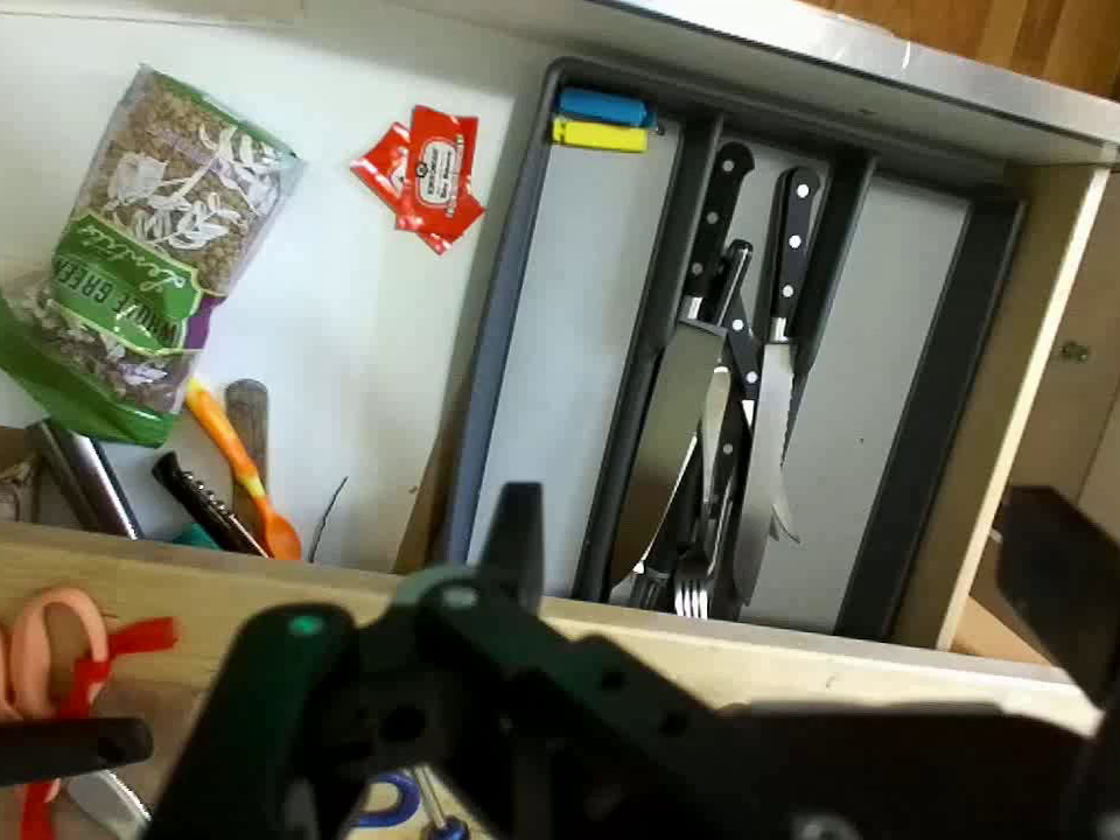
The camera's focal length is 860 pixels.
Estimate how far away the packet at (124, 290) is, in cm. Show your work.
True size: about 22.0 cm
Edges: (40, 405), (249, 123)
Apparent size = sqrt((249 - 40)^2 + (405 - 123)^2) = 351 px
Depth = focal length * true size / apparent size = 860 * 22.0 / 351 = 53.9 cm
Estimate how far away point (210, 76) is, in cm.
51.8
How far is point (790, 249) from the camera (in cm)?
57.9
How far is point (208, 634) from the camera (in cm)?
41.5
